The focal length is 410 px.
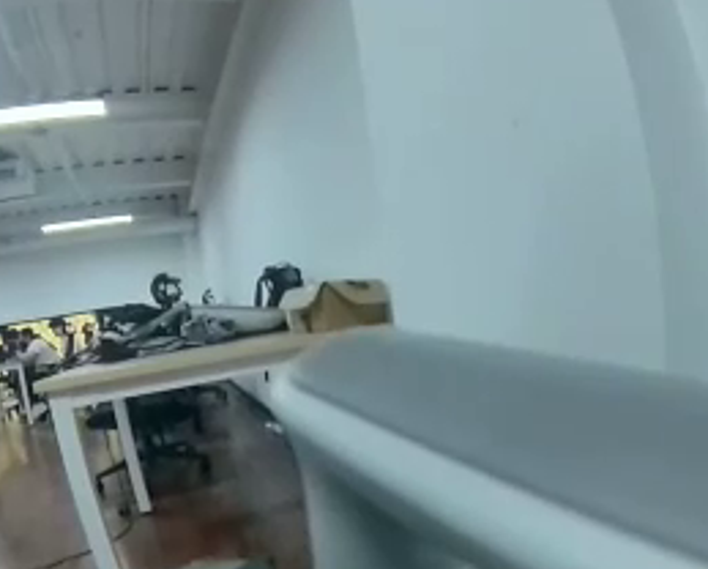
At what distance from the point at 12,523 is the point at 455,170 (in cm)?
244.3

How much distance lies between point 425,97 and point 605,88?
1.077 feet

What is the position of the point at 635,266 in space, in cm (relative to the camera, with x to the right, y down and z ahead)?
(28.6, -2.6, 37.6)

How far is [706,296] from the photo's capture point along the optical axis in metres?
0.400

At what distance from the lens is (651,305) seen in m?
0.360

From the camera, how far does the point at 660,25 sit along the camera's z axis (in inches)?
16.80

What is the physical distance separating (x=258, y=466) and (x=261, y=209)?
1.560 m

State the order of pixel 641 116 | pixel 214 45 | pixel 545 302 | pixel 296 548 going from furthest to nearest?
1. pixel 214 45
2. pixel 296 548
3. pixel 545 302
4. pixel 641 116

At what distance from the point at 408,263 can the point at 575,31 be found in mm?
452

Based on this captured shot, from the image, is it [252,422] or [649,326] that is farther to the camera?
[252,422]

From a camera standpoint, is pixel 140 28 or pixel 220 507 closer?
pixel 220 507

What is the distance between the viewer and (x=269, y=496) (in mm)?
1675

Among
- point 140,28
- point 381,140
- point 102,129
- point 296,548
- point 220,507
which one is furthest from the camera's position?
point 102,129

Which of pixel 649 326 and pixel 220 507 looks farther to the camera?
pixel 220 507

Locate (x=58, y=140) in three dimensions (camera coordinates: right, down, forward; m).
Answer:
(-2.947, -1.540, 3.631)

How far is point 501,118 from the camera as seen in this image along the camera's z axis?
52.4 centimetres

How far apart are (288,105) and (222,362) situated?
1461mm

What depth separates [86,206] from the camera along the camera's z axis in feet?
13.978

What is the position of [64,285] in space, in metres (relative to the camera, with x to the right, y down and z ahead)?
(-3.288, -0.078, 4.154)

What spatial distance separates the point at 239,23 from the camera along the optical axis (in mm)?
2327

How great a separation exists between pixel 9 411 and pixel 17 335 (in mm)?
946

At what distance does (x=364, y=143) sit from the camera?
4.413ft

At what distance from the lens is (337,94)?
148.9 cm
